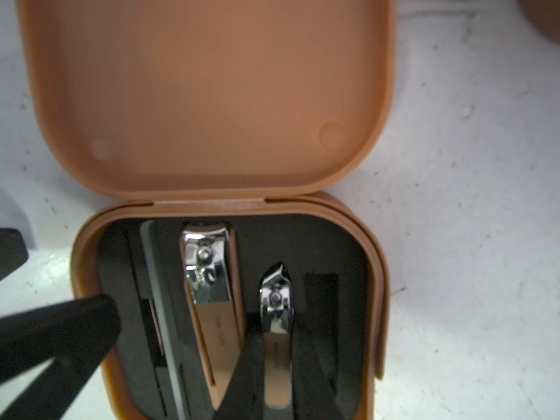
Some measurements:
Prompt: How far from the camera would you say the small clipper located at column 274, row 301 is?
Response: 84 millimetres.

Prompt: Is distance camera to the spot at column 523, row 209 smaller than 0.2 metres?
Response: Yes.

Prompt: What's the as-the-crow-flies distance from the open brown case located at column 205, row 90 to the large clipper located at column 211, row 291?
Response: 62 millimetres.

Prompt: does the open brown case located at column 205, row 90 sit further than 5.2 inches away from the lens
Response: No.

